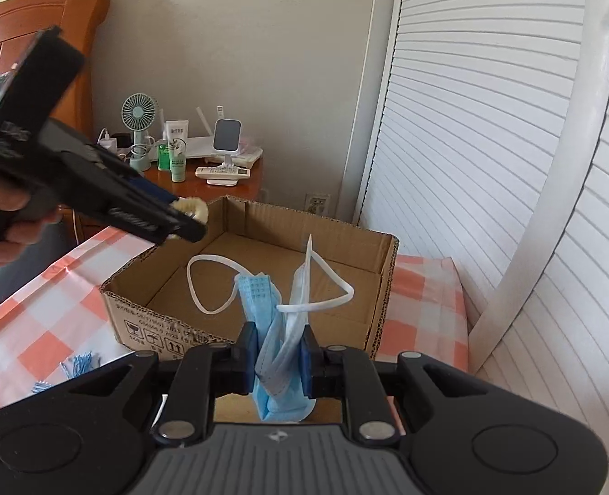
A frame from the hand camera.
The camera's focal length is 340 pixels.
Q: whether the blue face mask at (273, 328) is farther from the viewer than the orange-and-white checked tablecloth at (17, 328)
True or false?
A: False.
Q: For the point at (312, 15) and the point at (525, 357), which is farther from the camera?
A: The point at (312, 15).
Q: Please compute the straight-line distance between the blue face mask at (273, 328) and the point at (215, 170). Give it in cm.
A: Approx. 74.2 centimeters.
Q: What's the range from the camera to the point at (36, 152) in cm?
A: Approx. 12.8 centimeters.
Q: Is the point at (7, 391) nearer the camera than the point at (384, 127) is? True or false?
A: True.
